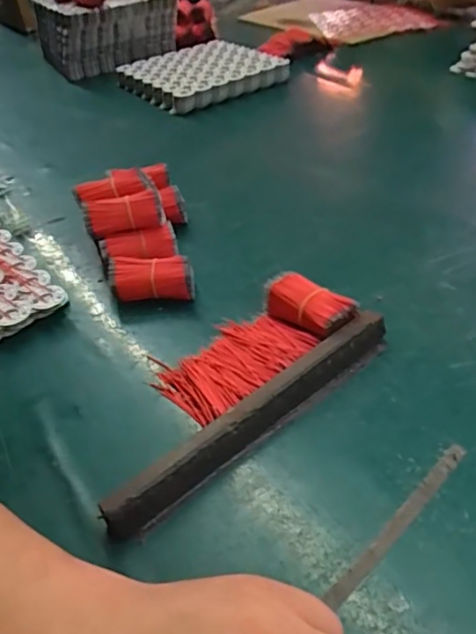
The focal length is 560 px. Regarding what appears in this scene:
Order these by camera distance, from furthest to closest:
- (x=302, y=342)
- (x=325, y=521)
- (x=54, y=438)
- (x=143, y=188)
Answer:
1. (x=143, y=188)
2. (x=302, y=342)
3. (x=54, y=438)
4. (x=325, y=521)

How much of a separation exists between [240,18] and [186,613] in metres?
1.41

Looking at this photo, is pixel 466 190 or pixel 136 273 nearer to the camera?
pixel 136 273

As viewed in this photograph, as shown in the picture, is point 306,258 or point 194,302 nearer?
point 194,302

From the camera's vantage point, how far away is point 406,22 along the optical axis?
44.58 inches

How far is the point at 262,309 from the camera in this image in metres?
0.46

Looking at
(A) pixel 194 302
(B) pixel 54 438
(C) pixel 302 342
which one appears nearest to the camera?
(B) pixel 54 438

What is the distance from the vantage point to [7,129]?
823 millimetres

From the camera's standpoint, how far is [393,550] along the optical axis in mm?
292

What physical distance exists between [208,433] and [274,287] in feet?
0.47

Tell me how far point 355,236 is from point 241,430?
28.5 centimetres

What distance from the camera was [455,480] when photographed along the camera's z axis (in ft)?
1.06

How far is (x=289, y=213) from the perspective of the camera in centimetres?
60.3

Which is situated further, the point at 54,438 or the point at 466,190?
the point at 466,190

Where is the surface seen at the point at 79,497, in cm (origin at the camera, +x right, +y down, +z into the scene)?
(-9.7, 11.1, 33.9)

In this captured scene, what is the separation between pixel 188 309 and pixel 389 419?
19.5 centimetres

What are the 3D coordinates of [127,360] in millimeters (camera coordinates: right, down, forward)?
(-86, 34, 435)

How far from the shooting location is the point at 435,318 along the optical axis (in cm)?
43.4

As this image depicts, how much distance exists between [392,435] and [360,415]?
0.083 ft

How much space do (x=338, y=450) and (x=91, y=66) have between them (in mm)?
961

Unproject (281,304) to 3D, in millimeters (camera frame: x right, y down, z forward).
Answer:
(34, -10, 439)

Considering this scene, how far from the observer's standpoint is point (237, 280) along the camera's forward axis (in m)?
0.50

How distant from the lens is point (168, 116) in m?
0.86
